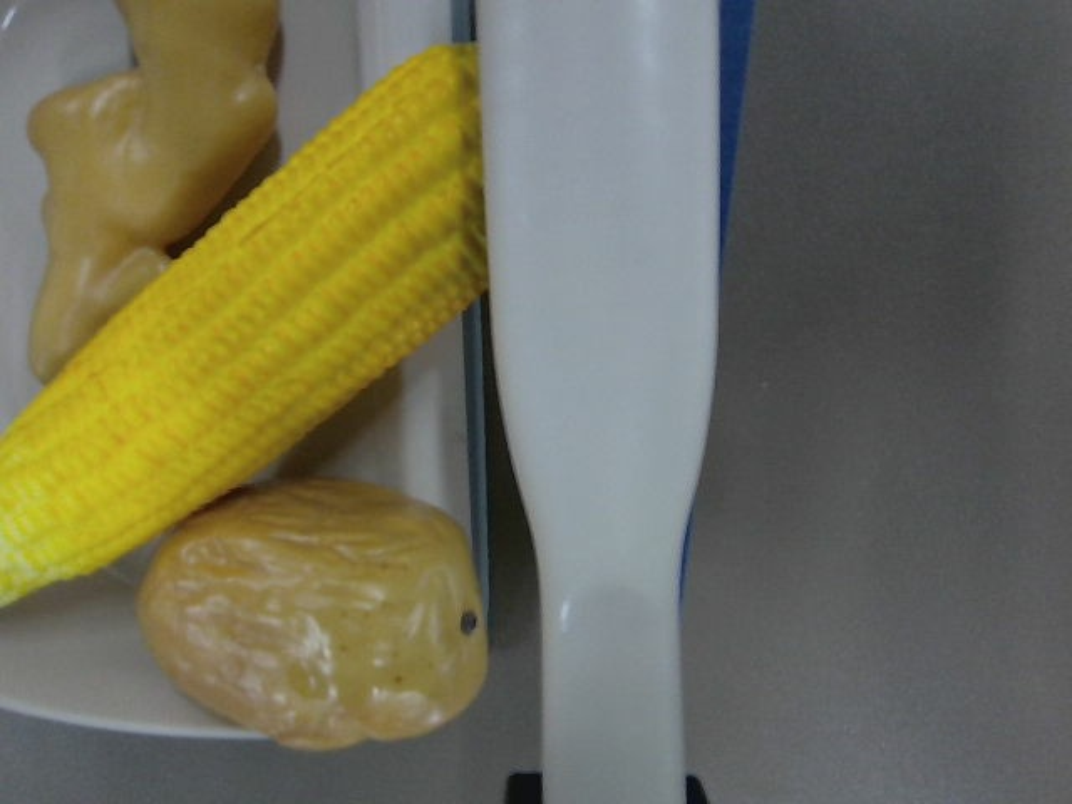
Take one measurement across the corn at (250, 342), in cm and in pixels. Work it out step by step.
Actual span ≈ 4.9 cm
Edges: (178, 258), (320, 423)
Span in the image = √((320 - 178)² + (423 - 258)²) = 218 px
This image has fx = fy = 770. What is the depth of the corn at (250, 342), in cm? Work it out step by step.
Depth = focal length × actual span / span in the image = 770 × 4.9 / 218 = 17.3 cm
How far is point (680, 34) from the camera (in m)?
0.10
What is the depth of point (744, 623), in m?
0.21
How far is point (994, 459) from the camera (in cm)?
19.1
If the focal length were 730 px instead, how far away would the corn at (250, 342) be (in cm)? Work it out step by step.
Depth = focal length × actual span / span in the image = 730 × 4.9 / 218 = 16.4 cm
